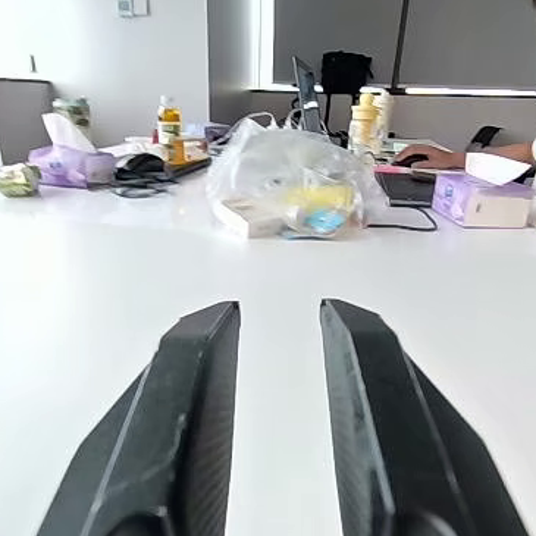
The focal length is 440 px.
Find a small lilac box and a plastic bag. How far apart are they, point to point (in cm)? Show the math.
Small lilac box: pixel (469, 200), depth: about 67.7 cm
Plastic bag: pixel (290, 174), depth: about 64.4 cm
Difference across the image: about 27.4 cm
Depth difference = 67.7 - 64.4 = 3.3 cm
Total distance = sqrt(difference across the image^2 + depth difference^2) = sqrt(27.4^2 + 3.3^2) = 27.6 cm
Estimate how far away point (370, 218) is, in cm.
66.5
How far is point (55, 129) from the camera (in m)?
0.88
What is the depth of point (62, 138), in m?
0.87
